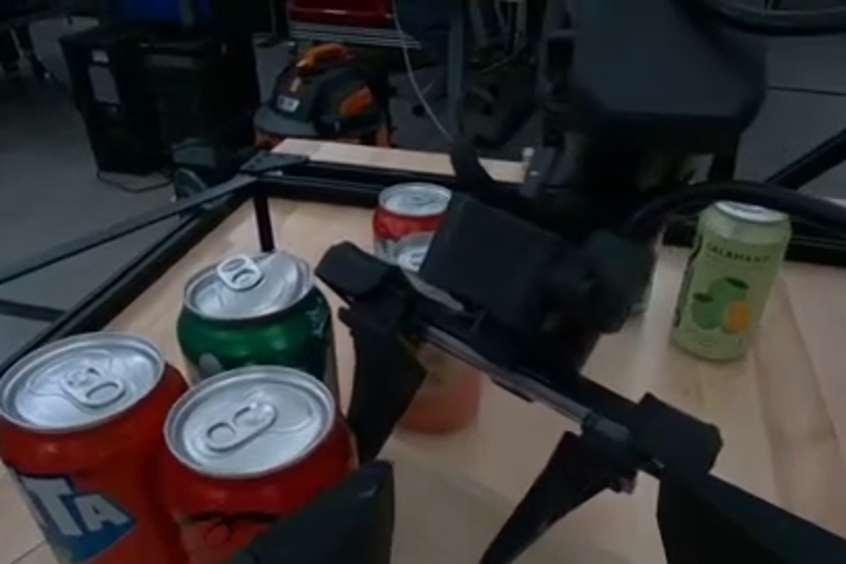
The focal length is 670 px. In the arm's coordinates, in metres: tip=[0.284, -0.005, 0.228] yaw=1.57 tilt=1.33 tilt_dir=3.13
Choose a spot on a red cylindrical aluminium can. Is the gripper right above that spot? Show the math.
Red cylindrical aluminium can: pixel (262, 448)
Spot straight below the gripper: below the picture
Error right in the picture ≈ -0.074 m
Error up in the picture ≈ 0.087 m
Picture right, in the arm's axes = (cos(yaw), sin(yaw)) = (cos(1.57), sin(1.57)) = (0.001, 1.000)
Picture up, in the arm's axes = (-sin(yaw), cos(yaw)) = (-1.000, 0.001)
Move = error right × picture right + error up × picture up = -0.074 × (0.001, 1.000) + 0.087 × (-1.000, 0.001) = (-0.087, -0.074) m
Goal = tip + move = (0.284, -0.005) + (-0.087, -0.074) = (0.197, -0.079) m
Distance to move = √((-0.087)² + (-0.074)²) = 0.114 m
Lined up (within 0.02 m)? 0.114 ≥ 0.02, so no
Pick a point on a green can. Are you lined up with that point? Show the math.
Green can: pixel (745, 231)
Spot straight below the gripper: below the picture
Error right in the picture ≈ 0.188 m
Error up in the picture ≈ 0.373 m
Picture right, in the arm's axes = (cos(yaw), sin(yaw)) = (cos(1.57), sin(1.57)) = (0.001, 1.000)
Picture up, in the arm's axes = (-sin(yaw), cos(yaw)) = (-1.000, 0.001)
Move = error right × picture right + error up × picture up = 0.188 × (0.001, 1.000) + 0.373 × (-1.000, 0.001) = (-0.373, 0.188) m
Goal = tip + move = (0.284, -0.005) + (-0.373, 0.188) = (-0.089, 0.183) m
Distance to move = √((-0.373)² + 0.188²) = 0.418 m
Lined up (within 0.02 m)? 0.418 ≥ 0.02, so no
